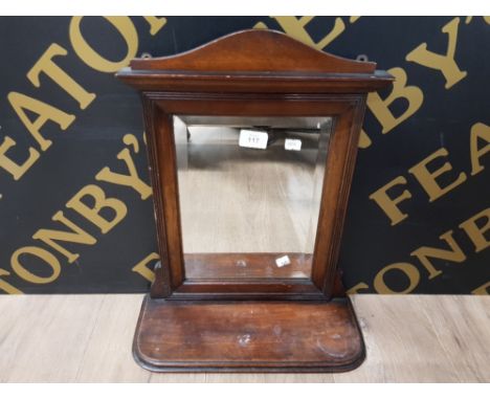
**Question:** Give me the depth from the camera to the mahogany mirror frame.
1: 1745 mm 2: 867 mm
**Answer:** 2

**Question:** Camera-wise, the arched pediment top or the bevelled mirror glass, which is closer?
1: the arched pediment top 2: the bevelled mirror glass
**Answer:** 1

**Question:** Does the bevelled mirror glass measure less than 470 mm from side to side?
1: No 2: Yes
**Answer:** 2

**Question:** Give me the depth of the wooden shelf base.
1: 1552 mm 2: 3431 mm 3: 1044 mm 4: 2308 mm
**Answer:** 3

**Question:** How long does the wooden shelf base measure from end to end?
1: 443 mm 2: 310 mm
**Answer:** 1

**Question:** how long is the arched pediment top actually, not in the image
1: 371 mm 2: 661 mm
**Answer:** 1

